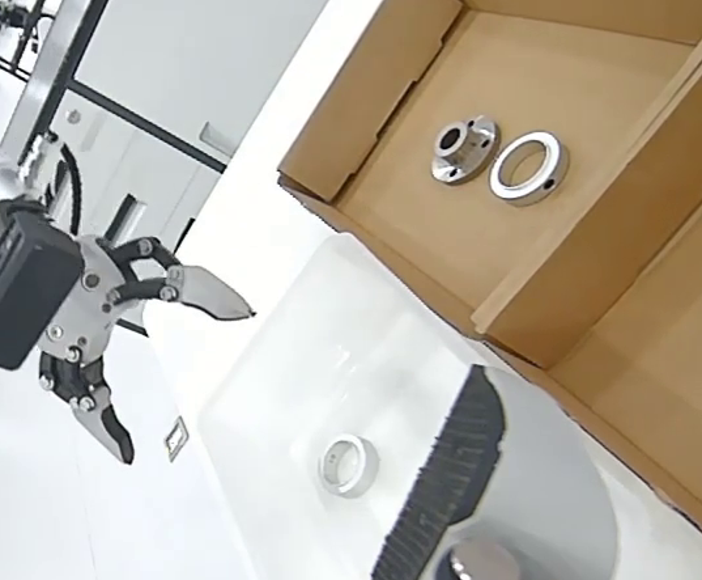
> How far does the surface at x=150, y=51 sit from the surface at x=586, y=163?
About 75.9 cm, straight-line.
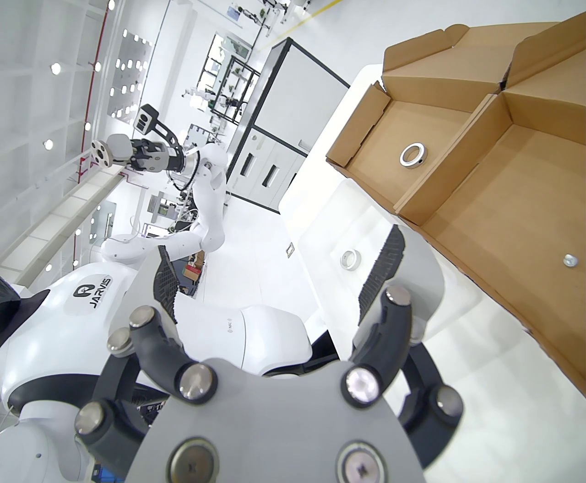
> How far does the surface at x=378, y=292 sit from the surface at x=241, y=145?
About 104.3 cm, straight-line.
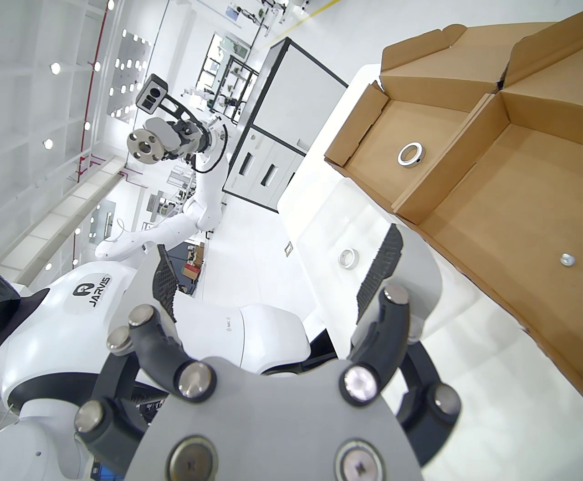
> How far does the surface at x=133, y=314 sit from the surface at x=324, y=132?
About 84.1 cm, straight-line.
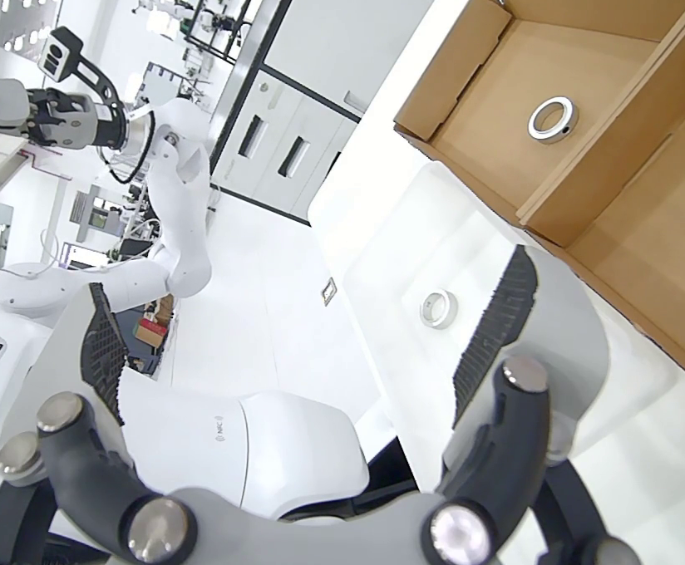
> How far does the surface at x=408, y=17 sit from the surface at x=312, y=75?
About 29.7 cm, straight-line.
